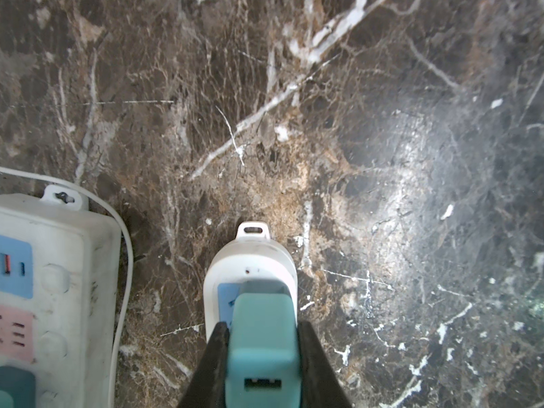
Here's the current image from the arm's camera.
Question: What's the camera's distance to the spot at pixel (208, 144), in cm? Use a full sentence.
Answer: The spot at pixel (208, 144) is at a depth of 13.5 cm.

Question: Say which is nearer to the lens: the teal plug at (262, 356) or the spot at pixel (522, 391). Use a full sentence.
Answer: Looking at the teal plug at (262, 356) and the spot at pixel (522, 391), the camera sits closer to the teal plug at (262, 356).

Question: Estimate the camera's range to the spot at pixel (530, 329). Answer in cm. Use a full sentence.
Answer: The spot at pixel (530, 329) has a depth from the camera of 14.6 cm.

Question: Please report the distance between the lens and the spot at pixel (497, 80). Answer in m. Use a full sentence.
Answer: Looking through the camera, the spot at pixel (497, 80) is about 0.123 m away.

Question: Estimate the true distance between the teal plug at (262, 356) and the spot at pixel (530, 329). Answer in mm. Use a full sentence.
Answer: The straight-line distance between the teal plug at (262, 356) and the spot at pixel (530, 329) is 179 mm.

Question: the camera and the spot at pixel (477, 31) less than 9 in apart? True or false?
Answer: true

